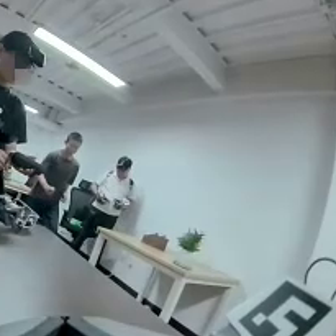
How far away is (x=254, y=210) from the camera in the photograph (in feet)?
8.10

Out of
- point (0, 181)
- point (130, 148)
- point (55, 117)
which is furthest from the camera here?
point (55, 117)

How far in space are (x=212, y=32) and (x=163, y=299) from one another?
9.406ft

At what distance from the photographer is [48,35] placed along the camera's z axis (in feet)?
7.03

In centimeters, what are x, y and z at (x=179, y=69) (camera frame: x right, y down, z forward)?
(20.1, -129.8, 339.0)

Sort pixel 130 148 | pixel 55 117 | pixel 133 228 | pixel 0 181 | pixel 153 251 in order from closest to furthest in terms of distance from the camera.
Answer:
pixel 0 181 → pixel 153 251 → pixel 133 228 → pixel 130 148 → pixel 55 117

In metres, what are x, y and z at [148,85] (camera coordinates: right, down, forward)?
(-0.251, -1.247, 3.829)

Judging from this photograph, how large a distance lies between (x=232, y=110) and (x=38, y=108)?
366.5 cm

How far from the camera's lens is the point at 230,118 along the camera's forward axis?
2915 mm

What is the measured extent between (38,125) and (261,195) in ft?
13.92

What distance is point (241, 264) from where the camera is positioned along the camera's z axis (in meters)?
2.35

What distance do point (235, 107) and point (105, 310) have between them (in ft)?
9.04

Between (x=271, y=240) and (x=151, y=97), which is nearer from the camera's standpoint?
(x=271, y=240)

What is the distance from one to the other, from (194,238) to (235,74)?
195.4cm

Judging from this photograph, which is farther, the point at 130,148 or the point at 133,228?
the point at 130,148

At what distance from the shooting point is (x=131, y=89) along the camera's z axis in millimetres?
4035

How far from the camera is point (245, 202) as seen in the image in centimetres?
254.9

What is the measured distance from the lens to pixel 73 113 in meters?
4.93

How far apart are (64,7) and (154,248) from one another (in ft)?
9.25

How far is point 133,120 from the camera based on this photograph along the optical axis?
3803 mm

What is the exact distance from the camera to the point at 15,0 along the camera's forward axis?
2356 mm

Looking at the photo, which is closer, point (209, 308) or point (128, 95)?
point (209, 308)

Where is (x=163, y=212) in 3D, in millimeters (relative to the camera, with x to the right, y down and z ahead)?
(-46, 524, 3031)
